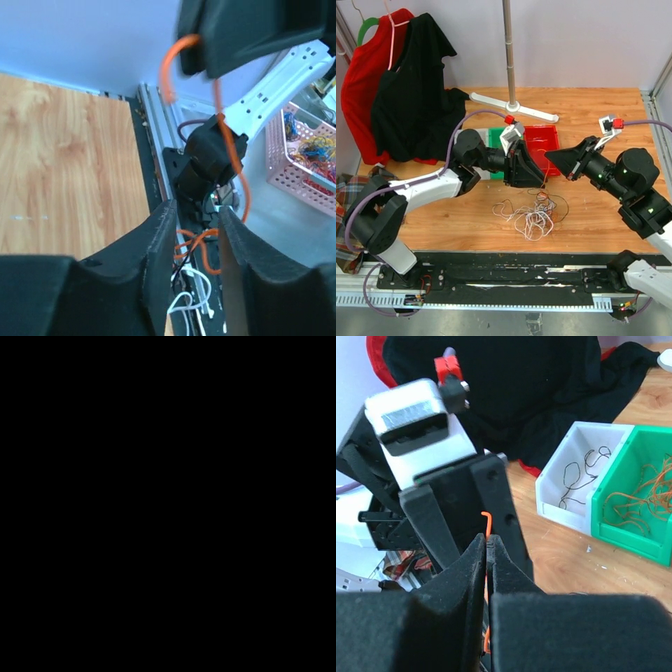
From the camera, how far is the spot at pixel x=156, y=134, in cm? 61.1cm
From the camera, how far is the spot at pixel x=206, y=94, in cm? 78.5cm
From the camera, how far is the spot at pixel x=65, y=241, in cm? 38.9cm
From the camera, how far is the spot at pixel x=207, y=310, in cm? 39.9cm
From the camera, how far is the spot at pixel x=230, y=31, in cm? 7.8cm
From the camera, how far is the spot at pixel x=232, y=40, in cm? 8.0cm
